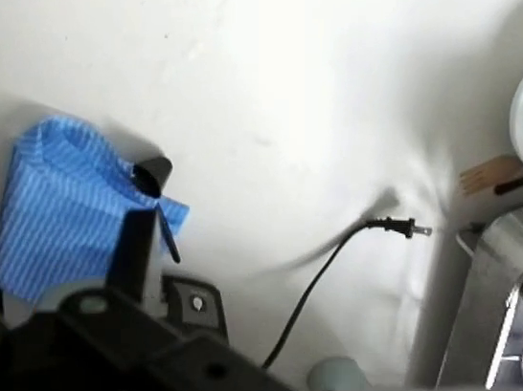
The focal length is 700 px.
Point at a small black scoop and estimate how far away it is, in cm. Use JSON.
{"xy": [152, 175], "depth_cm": 55.6}
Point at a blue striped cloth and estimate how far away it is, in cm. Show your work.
Position in the image: (59, 211)
Opposite edges: (7, 292), (122, 158)
Size in pixels = sqrt((122 - 7)^2 + (292 - 158)^2) = 177 px
Actual size: about 14.9 cm
Distance from the camera = focal length * actual size / size in pixels = 700 * 14.9 / 177 = 58.9 cm
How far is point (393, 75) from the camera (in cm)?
57.4
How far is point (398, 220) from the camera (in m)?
0.632
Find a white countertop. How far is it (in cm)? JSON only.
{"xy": [290, 49], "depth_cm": 54.9}
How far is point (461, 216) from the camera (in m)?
0.647
